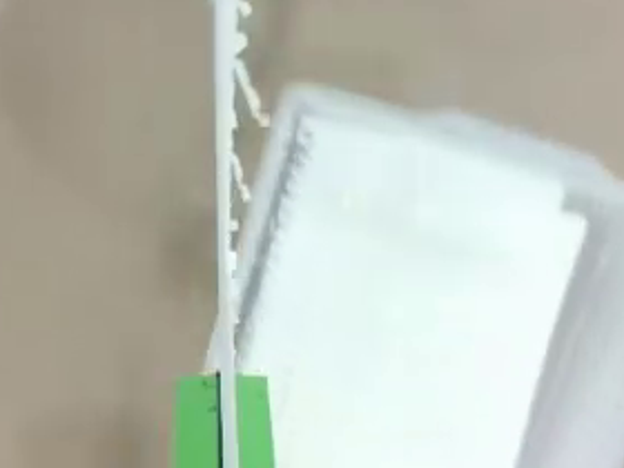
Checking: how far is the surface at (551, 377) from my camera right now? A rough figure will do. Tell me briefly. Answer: The surface at (551, 377) lies at roughly 0.43 m from the camera.
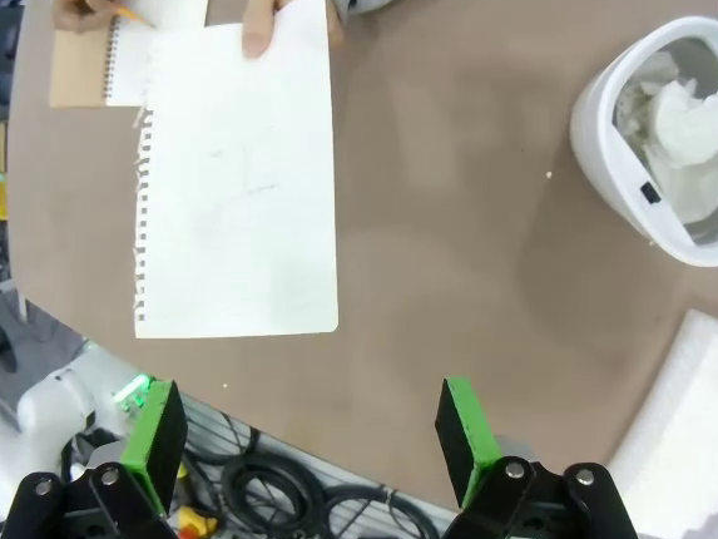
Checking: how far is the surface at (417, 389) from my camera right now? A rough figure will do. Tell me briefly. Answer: The surface at (417, 389) lies at roughly 0.44 m from the camera.
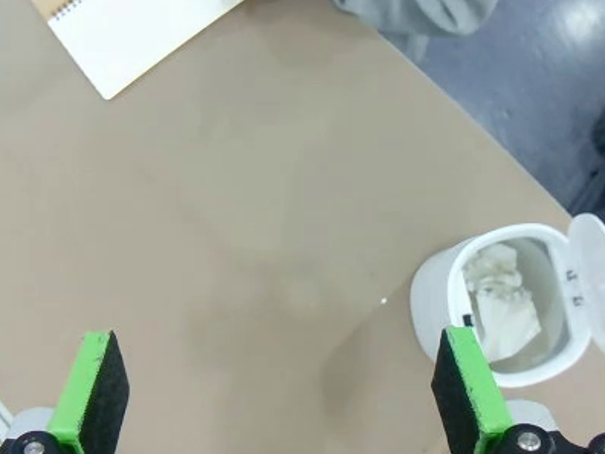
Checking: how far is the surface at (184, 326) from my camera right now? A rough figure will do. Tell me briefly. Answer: The surface at (184, 326) lies at roughly 0.55 m from the camera.
